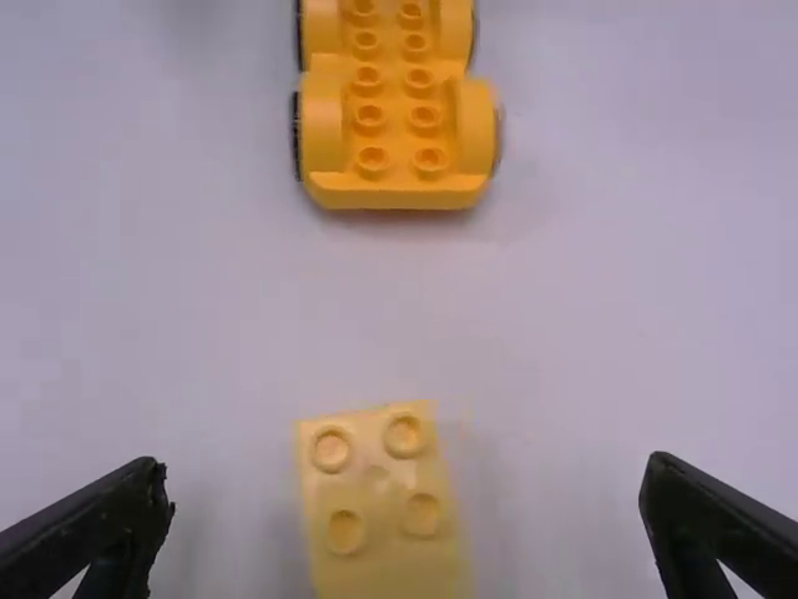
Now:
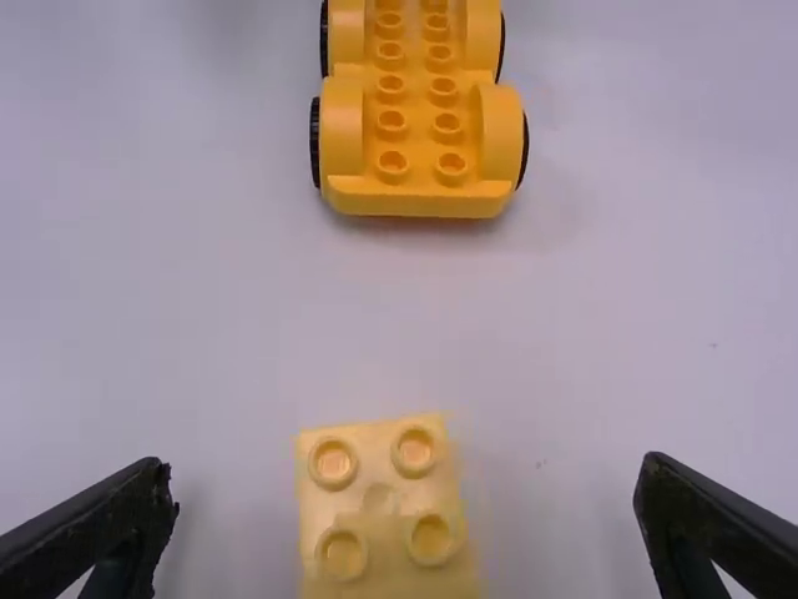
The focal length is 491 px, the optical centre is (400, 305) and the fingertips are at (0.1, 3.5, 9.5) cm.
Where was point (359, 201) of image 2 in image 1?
[341, 197]
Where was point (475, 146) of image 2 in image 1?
[452, 139]
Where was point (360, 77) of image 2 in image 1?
[338, 70]
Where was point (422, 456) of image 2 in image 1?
[410, 440]
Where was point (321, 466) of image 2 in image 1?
[320, 452]
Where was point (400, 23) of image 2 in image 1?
[374, 10]
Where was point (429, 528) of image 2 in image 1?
[420, 504]
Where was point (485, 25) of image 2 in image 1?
[457, 13]
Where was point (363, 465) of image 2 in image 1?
[358, 449]
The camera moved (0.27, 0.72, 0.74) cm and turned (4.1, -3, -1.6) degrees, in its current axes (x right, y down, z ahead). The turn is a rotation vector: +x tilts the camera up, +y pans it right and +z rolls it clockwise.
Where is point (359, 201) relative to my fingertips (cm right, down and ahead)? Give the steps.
In image 1: (341, 197)
Lens distortion: small
With the camera's turn undone = (341, 197) rotated by (-4.1, 3, 1.6) degrees = (370, 233)
Disparity in y = 233 - 201 = 32 px
Pixels from centre = 233 - 305 = -72 px
Depth = (focal length * move down - pixels from centre * move ahead) / disparity = (491 * 0.72 - (-72) * 0.74) / 32 = (353.52 - (-53.28)) / 32 = 406.8 / 32 = 12.7 cm
Right of the camera = (x - centre x) * depth / focal length = (359 - 400) * 12.7 / 491 = -1.1 cm
Down from the camera = (y - centre y) * depth / focal length = (201 - 305) * 12.7 / 491 = -2.7 cm
Offset = (right, down, depth) - fingertips = (-1.1, -2.7, 12.7) - (0.1, 3.5, 9.5) = (-1.2, -6.2, 3.2) cm
Would closing now pinch that exact spot? no
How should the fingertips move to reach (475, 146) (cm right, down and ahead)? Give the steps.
In image 1: (452, 139)
Lens distortion: small
With the camera's turn undone = (452, 139) rotated by (-4.1, 3, 1.6) degrees = (481, 178)
Disparity in y = 178 - 146 = 32 px
Pixels from centre = 178 - 305 = -127 px
Depth = (focal length * move down - pixels from centre * move ahead) / disparity = (491 * 0.72 - (-127) * 0.74) / 32 = (353.52 - (-93.98)) / 32 = 447.5 / 32 = 14.0 cm
Right of the camera = (x - centre x) * depth / focal length = (475 - 400) * 14.0 / 491 = 2.1 cm
Down from the camera = (y - centre y) * depth / focal length = (146 - 305) * 14.0 / 491 = -4.5 cm
Offset = (right, down, depth) - fingertips = (2.1, -4.5, 14.0) - (0.1, 3.5, 9.5) = (2.0, -8.0, 4.5) cm
Would closing now pinch that exact spot? no
